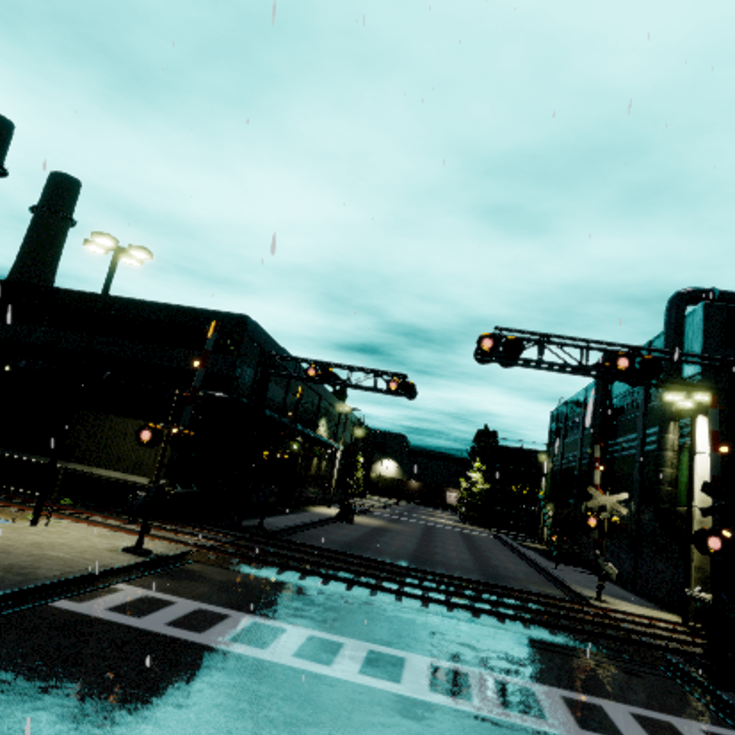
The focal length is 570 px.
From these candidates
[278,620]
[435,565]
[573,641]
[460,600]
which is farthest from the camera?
[435,565]

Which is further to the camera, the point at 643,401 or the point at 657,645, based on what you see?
the point at 643,401

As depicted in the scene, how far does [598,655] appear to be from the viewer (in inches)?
678

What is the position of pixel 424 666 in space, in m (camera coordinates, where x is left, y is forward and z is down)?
(-1.25, 12.91, 6.59)

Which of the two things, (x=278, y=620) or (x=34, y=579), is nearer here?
(x=34, y=579)

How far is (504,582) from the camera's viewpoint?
2923 centimetres

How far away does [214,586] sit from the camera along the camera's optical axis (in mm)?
16528

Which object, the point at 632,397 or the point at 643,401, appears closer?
the point at 643,401

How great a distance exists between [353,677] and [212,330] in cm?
1156

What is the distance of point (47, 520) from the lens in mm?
20273

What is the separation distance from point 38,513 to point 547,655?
52.8 ft

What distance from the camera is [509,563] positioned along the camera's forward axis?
130ft

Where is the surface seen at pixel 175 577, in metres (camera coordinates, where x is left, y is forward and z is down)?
(5.53, 16.68, 6.06)

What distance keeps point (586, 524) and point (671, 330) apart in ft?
35.6

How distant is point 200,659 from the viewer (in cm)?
1070

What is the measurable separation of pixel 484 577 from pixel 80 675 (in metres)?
24.0

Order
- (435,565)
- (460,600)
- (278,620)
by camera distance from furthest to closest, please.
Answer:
(435,565) > (460,600) > (278,620)

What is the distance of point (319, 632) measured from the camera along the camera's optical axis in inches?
549

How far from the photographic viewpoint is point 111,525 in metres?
20.8

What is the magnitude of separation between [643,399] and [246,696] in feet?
107

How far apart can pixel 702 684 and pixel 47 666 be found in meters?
15.3

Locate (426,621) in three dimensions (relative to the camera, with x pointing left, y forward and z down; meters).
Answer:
(-1.73, 17.24, 7.52)

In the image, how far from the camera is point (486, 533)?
7269 cm
